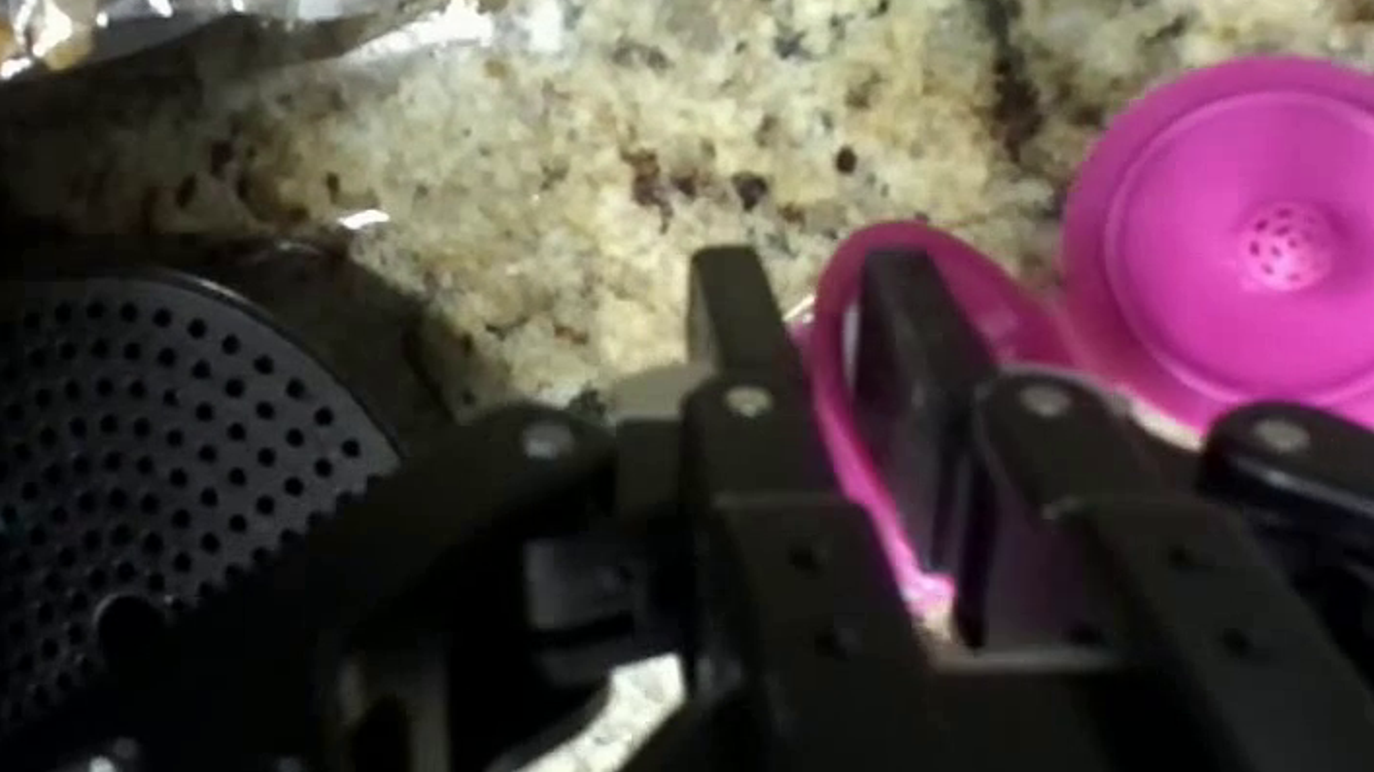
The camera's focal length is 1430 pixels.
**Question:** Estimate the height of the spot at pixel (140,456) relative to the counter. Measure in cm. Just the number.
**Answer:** 3.4

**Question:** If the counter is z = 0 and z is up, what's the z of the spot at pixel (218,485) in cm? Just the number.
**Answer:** 3.4

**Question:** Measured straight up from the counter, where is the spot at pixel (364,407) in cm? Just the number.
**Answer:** 3.3

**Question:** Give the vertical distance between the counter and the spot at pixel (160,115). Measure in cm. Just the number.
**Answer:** 0.0

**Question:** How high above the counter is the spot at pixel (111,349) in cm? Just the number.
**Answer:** 3.4

